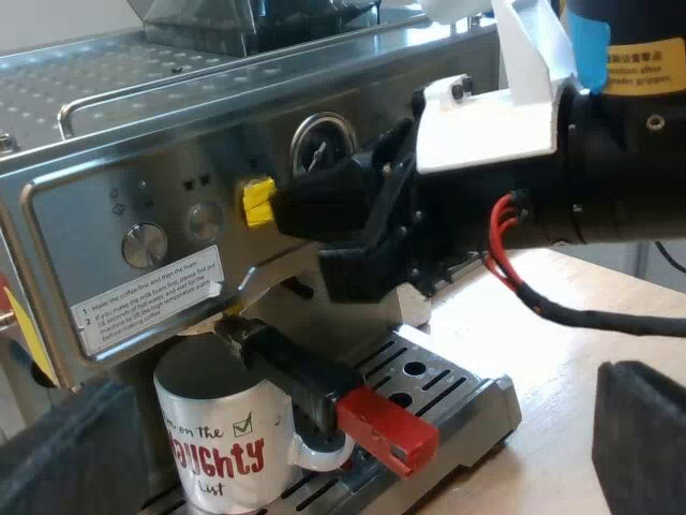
Q1. Say the depth of pixel (291, 187).
A1. ~30.4 centimeters

Q2. Checking: how far is the holder near (284, 365) from the counter near (525, 322)?
A2. ~42.2 centimeters

Q3. Distance of the counter near (525, 322) from camera < 100 centimeters? Write 1 for yes and 0 for no.
A3. 1

Q4. Between pixel (136, 309) and pixel (551, 38), how far is it?
A4. ~20.3 centimeters

Q5. Report the point-to-point distance between the espresso machine near (129, 193) and pixel (332, 268).
A5. ~9.5 centimeters

